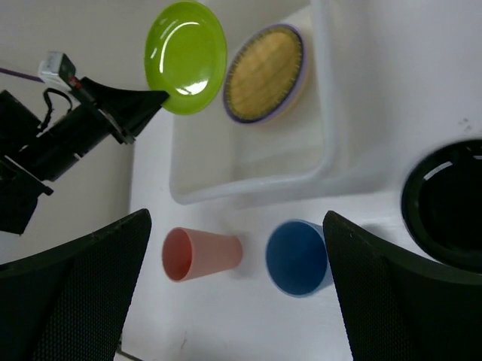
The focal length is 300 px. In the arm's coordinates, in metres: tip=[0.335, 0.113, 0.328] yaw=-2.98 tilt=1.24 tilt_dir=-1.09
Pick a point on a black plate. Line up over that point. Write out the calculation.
Black plate: at (442, 189)
Spot straight below the gripper: (407, 237)
Gap right in the image ≈ 0.044 m
Gap up in the image ≈ 0.054 m
Image right, in the arm's axes = (cos(yaw), sin(yaw)) = (cos(-2.98), sin(-2.98)) = (-0.987, -0.161)
Image up, in the arm's axes = (-sin(yaw), cos(yaw)) = (0.161, -0.987)
Move = gap right * image right + gap up * image up = 0.044 * (-0.987, -0.161) + 0.054 * (0.161, -0.987) = (-0.035, -0.060) m
Goal = tip + move = (0.335, 0.113) + (-0.035, -0.060) = (0.300, 0.053) m
Length of the move = sqrt((-0.035)^2 + (-0.060)^2) = 0.069 m
Already lined up (within 0.02 m)? 0.069 >= 0.02, so no
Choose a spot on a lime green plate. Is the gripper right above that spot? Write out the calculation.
Lime green plate: at (184, 54)
Spot straight below the gripper: (407, 237)
Gap right in the image ≈ -0.209 m
Gap up in the image ≈ 0.256 m
Image right, in the arm's axes = (cos(yaw), sin(yaw)) = (cos(-2.98), sin(-2.98)) = (-0.987, -0.161)
Image up, in the arm's axes = (-sin(yaw), cos(yaw)) = (0.161, -0.987)
Move = gap right * image right + gap up * image up = -0.209 * (-0.987, -0.161) + 0.256 * (0.161, -0.987) = (0.247, -0.219) m
Goal = tip + move = (0.335, 0.113) + (0.247, -0.219) = (0.582, -0.106) m
Length of the move = sqrt(0.247^2 + (-0.219)^2) = 0.330 m
Lined up (within 0.02 m)? 0.330 >= 0.02, so no
